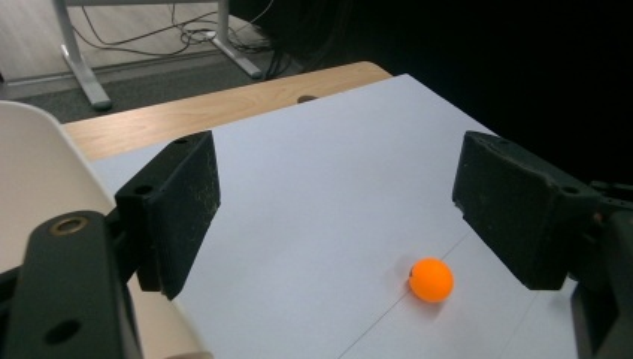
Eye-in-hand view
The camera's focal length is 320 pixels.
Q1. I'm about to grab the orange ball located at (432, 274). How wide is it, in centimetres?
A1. 3.9 centimetres

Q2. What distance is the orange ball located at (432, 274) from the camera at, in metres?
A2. 0.295 metres

